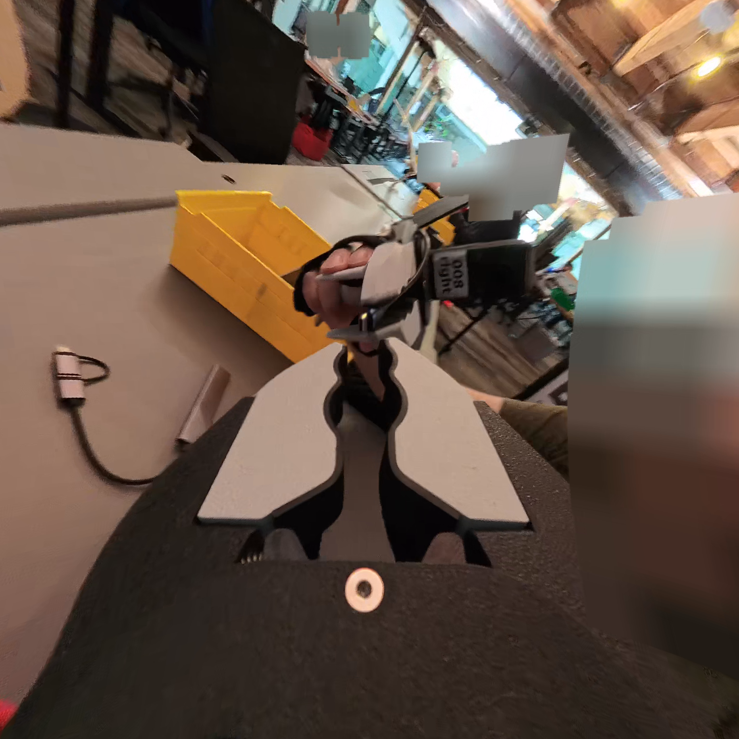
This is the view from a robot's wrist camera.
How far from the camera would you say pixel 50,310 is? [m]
0.308 m
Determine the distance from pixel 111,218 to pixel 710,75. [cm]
626.3 cm
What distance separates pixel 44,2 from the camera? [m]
2.447 m
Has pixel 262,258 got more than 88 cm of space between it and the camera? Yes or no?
no
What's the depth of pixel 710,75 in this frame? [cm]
366.3 cm
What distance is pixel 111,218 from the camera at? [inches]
17.0 in
